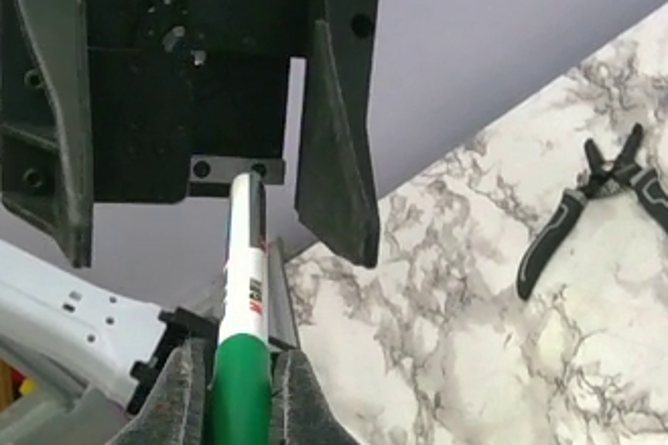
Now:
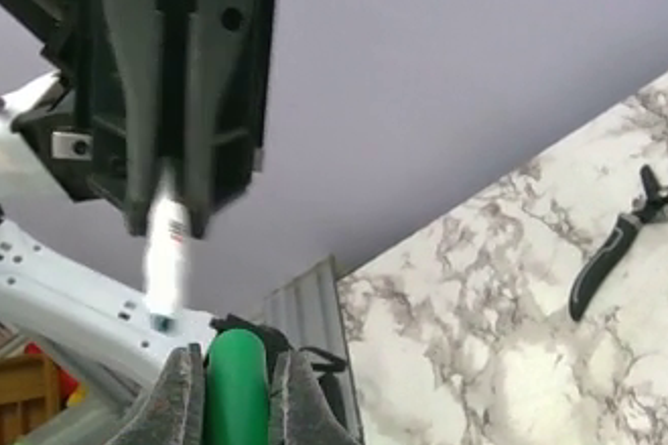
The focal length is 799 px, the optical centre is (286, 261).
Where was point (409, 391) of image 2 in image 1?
[359, 375]
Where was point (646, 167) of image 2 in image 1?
[590, 141]
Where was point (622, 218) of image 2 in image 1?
[567, 194]
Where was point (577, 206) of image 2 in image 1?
[523, 182]
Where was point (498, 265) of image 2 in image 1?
[445, 243]
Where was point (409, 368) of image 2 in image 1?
[359, 352]
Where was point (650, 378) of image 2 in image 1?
[598, 357]
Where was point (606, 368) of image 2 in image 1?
[554, 348]
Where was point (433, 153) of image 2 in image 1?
[378, 130]
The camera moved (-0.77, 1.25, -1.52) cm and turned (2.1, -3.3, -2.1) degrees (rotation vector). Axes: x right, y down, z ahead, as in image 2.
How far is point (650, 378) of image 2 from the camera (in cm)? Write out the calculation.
In image 1: (598, 357)
Lens distortion: small
Without the rotation = (598, 357) rotated by (-2.1, 3.3, 2.1) degrees = (650, 402)
Shift in y = 402 - 378 = 24 px
Pixels from centre = 402 - 261 = 141 px
Depth = (focal length * move down - pixels from centre * move ahead) / shift = (799 * 1.25 - 141 * (-1.52)) / 24 = (998.75 - (-214.32)) / 24 = 1213.07 / 24 = 50.5 cm
